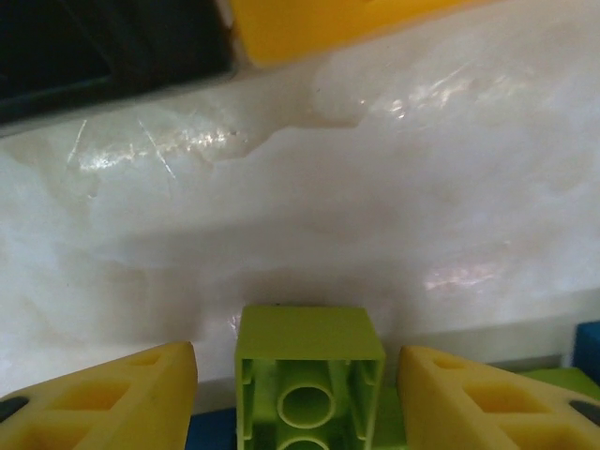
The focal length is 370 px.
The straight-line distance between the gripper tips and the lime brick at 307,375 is 1.1 centimeters.
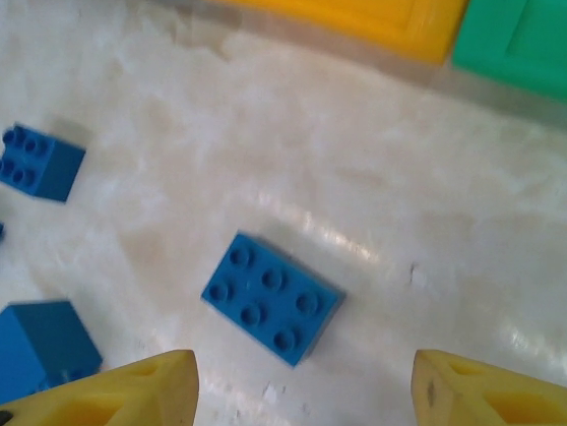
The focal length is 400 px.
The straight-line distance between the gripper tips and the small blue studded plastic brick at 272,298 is 6.0 centimeters.
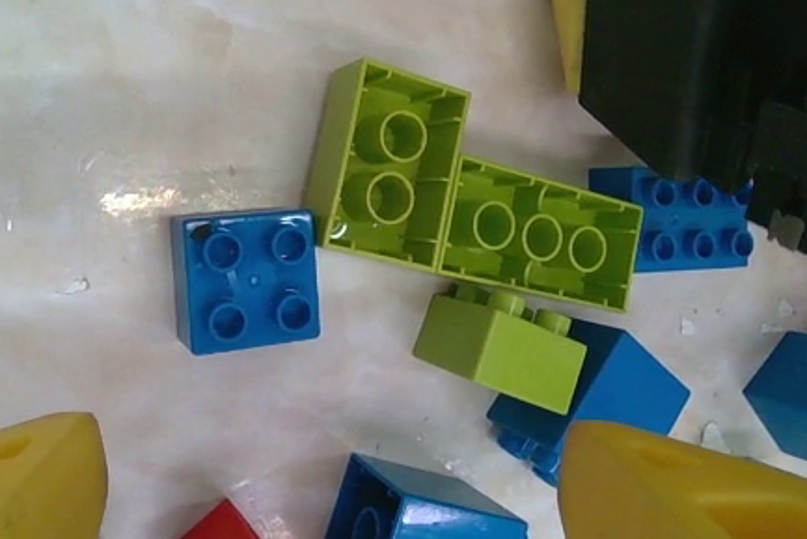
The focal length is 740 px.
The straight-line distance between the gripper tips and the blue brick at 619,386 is 13.2 centimeters.
